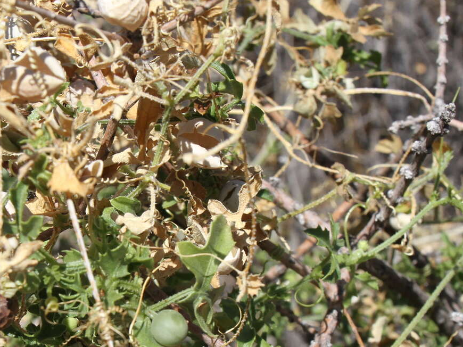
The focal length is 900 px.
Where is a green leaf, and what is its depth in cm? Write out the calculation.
Location: (207, 253)
Edges: (196, 288), (225, 218)
Size in pixels = √((225 − 196)² + (288 − 218)²) = 76 px
Real size ≈ 3.2 cm
Depth = focal length × real size ÷ size in pixels = 900 × 3.2 ÷ 76 = 37.9 cm
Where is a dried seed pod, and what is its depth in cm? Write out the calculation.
Location: (33, 76)
Edges: (0, 87), (63, 67)
Size in pixels = √((63 − 0)² + (87 − 67)²) = 66 px
Real size ≈ 2.8 cm
Depth = focal length × real size ÷ size in pixels = 900 × 2.8 ÷ 66 = 38.2 cm
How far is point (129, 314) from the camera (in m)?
0.398
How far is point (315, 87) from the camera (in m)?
0.528
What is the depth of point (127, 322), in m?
0.403
